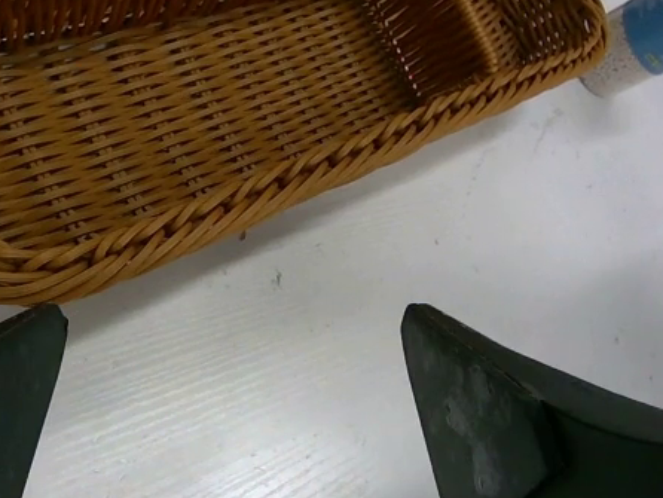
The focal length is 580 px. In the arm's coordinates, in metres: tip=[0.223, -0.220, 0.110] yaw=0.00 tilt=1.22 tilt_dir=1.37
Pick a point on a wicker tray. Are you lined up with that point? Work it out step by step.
Wicker tray: pixel (89, 82)
Spot straight below the gripper: (122, 356)
Gap right in the picture: about -0.024 m
Gap up in the picture: about 0.112 m
Picture right, in the arm's axes = (cos(yaw), sin(yaw)) = (cos(0.00), sin(0.00)) = (1.000, 0.000)
Picture up, in the arm's axes = (-sin(yaw), cos(yaw)) = (0.000, 1.000)
Move = gap right * picture right + gap up * picture up = -0.024 * (1.000, 0.000) + 0.112 * (0.000, 1.000) = (-0.024, 0.112) m
New position = tip + move = (0.223, -0.220) + (-0.024, 0.112) = (0.199, -0.108) m
Distance to move = sqrt((-0.024)^2 + 0.112^2) = 0.115 m
Lined up (within 0.02 m)? 0.115 >= 0.02, so no
